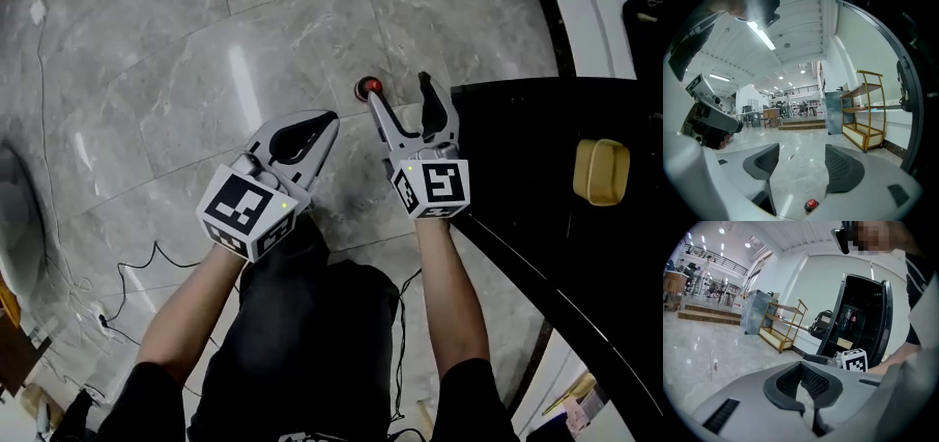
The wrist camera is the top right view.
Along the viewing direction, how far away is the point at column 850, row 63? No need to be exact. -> 1.0 m.
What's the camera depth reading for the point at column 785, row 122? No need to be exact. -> 2.3 m.
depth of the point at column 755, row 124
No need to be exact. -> 2.9 m.
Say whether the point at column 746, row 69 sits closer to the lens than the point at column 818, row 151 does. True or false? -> False.
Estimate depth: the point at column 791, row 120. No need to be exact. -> 2.4 m.
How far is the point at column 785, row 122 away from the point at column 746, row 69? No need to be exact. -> 3.3 m.
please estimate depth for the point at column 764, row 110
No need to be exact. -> 2.5 m.
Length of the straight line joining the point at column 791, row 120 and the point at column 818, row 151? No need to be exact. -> 1.8 m.
